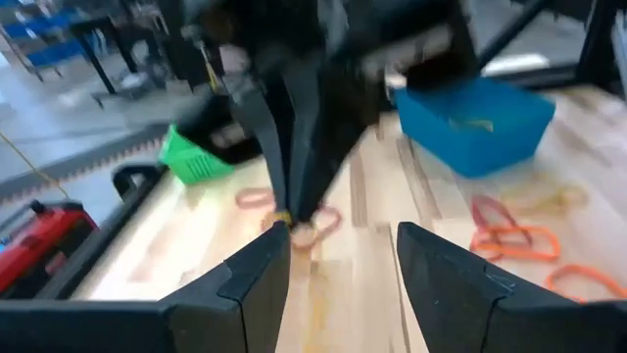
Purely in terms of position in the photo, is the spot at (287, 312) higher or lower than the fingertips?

lower

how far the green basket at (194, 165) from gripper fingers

42.2 centimetres

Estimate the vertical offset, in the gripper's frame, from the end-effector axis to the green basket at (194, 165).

8.9 centimetres down

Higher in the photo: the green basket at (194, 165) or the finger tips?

the green basket at (194, 165)

